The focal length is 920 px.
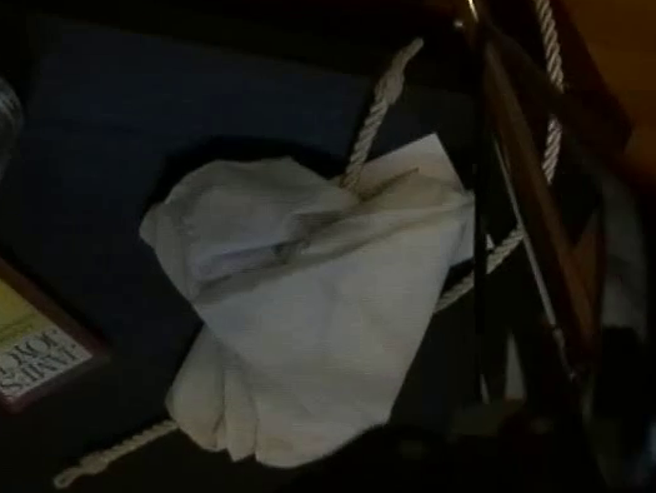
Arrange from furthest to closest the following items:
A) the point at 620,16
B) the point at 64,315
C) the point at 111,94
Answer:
1. the point at 620,16
2. the point at 64,315
3. the point at 111,94

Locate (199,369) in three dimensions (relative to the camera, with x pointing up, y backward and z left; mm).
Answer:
(-109, -817, 112)

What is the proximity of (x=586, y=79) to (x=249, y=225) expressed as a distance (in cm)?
31.8

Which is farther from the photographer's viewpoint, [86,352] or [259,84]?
[86,352]

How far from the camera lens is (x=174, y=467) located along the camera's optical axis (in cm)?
92.0

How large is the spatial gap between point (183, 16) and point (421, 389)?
0.408 metres

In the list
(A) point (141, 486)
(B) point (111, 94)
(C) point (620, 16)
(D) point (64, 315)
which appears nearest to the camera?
(B) point (111, 94)

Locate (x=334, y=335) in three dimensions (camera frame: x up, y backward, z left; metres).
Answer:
(-0.073, -0.744, -0.006)

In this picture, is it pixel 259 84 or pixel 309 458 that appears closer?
pixel 259 84

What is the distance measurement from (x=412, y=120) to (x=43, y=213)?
11.70 inches

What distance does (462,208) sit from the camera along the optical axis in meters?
0.735

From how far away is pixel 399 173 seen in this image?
2.385ft

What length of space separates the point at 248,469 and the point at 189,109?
40.3cm

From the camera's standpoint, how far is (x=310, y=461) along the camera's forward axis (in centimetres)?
84.6

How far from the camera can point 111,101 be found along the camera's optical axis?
685 millimetres

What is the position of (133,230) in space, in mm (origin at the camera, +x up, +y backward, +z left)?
(12, -754, 155)

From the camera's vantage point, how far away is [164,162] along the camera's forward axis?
717 millimetres

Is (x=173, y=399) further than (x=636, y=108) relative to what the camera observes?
No

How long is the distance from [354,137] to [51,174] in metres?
0.230

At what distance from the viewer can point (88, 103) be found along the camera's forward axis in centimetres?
68.4

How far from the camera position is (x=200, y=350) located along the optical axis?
0.810 metres

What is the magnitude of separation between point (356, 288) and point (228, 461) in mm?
291

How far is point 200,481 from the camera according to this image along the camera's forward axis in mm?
935
